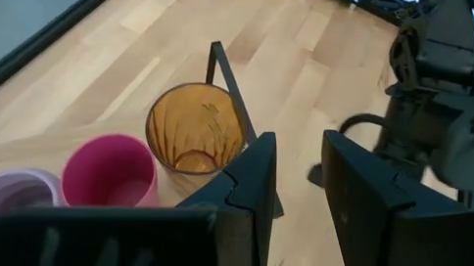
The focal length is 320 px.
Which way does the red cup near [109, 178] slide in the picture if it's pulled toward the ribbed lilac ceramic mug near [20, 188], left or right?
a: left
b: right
a
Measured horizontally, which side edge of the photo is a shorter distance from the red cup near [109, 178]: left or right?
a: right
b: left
b
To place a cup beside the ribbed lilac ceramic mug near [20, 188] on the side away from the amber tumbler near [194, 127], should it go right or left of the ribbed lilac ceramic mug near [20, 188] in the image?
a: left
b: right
a
